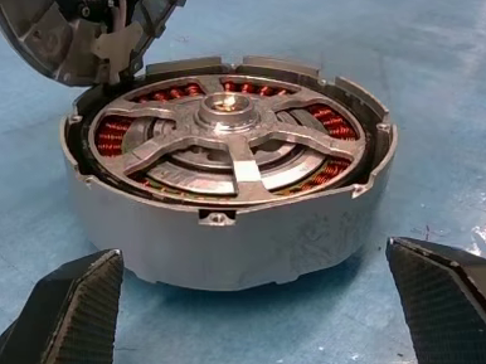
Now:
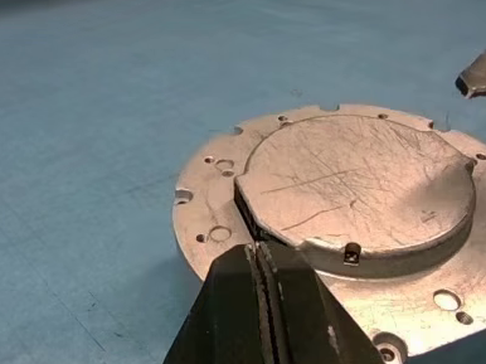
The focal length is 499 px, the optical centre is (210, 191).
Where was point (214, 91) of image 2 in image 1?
hidden
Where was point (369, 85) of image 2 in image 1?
[255, 33]
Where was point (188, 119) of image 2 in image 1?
hidden
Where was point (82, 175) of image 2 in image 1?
out of view
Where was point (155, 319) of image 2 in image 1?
[25, 239]
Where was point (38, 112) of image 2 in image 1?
out of view
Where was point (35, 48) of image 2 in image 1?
out of view
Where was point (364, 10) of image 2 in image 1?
out of view
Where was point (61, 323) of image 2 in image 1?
out of view
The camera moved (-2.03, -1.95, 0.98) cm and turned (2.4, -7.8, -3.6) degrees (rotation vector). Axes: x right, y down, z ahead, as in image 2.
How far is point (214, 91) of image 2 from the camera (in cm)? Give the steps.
In image 1: hidden, so can't triangulate
Depth by eye: about 29.3 cm
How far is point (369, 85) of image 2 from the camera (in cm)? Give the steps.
In image 1: (255, 33)
Lens distortion: small
Corrected for the turn = (255, 33) rotated by (-2.4, 7.8, 3.6) degrees = (333, 58)
Disparity in x = 333 - 369 = -36 px
Pixels from centre = 333 - 210 = 123 px
Depth = (focal length * move right - pixels from centre * move ahead) / disparity = (499 * (-2.03) - 123 * 0.98) / (-36) = (-1012.97 - 120.54) / (-36) = -1133.51 / (-36) = 31.5 cm
